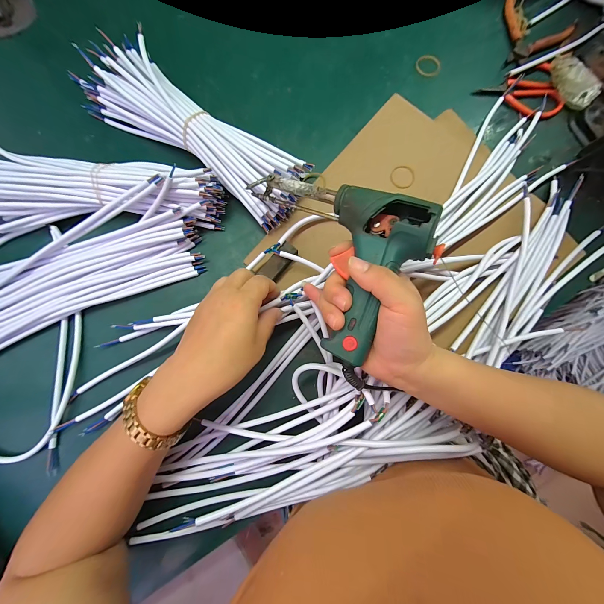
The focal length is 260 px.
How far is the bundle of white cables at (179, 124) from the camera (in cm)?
31.7
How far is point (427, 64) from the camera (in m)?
0.359
